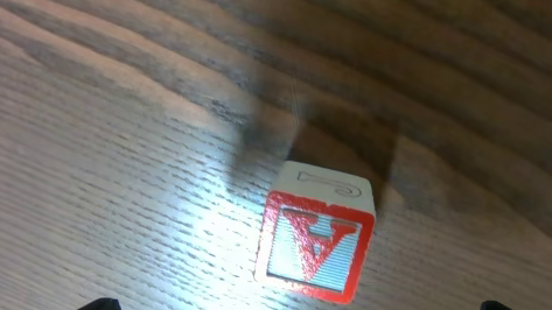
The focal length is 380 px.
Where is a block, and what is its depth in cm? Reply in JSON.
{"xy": [319, 215], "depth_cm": 10.1}
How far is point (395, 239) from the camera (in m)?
0.133
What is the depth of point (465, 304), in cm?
13.8
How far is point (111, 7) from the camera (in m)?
0.120
